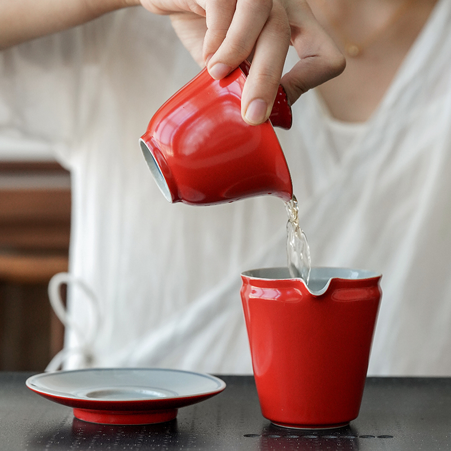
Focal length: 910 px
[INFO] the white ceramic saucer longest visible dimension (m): 0.10
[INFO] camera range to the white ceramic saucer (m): 0.50
